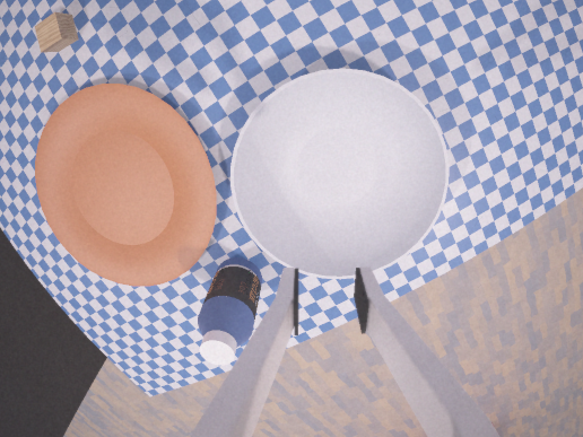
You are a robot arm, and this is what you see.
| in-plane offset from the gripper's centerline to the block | left: 0.249 meters, up: 0.153 meters |
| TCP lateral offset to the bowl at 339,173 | right: 0.024 meters |
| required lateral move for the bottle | left |
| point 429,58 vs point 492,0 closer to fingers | point 429,58 |
